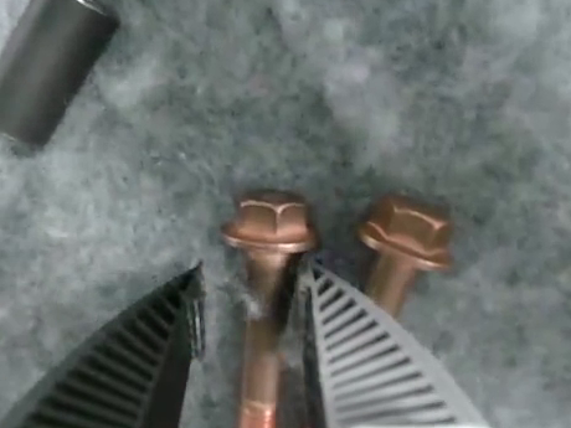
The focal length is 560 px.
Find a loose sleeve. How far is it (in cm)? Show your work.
Position in the image: (44, 57)
Opposite edges: (6, 41), (83, 84)
Size in the image = √((83 - 6)² + (84 - 41)²) = 88 px
True size ≈ 1.8 cm
Distance from the camera = focal length · true size / size in the image = 560 · 1.8 / 88 = 11.5 cm
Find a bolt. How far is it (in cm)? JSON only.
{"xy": [269, 231], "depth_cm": 11.2}
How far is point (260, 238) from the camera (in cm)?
11.3
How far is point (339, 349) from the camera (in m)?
0.09
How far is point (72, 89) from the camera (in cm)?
12.3
